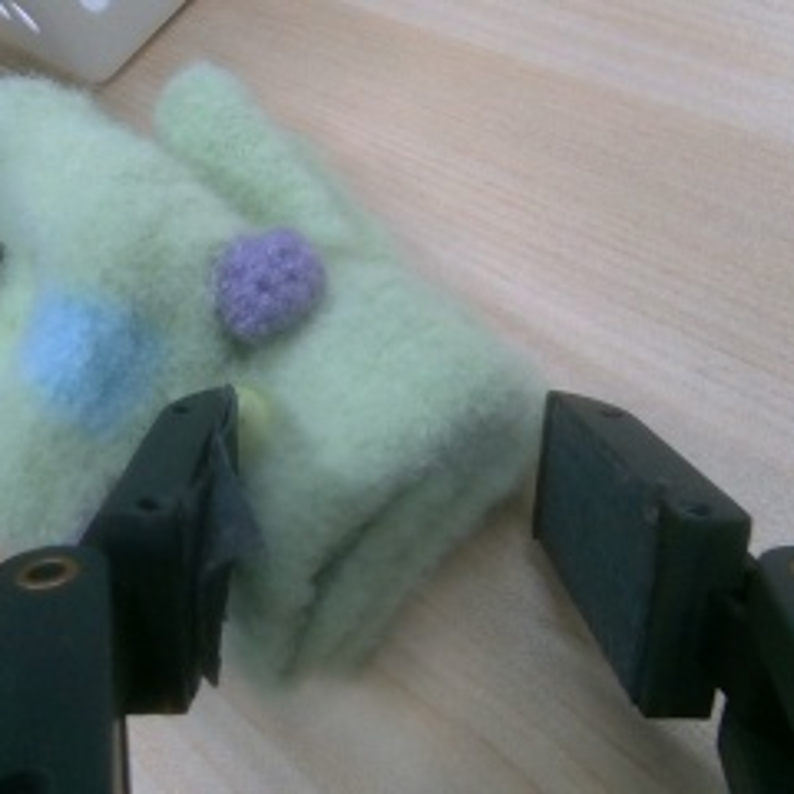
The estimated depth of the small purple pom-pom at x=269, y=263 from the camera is 9.5 cm.
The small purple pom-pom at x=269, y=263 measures 1.5 cm across.
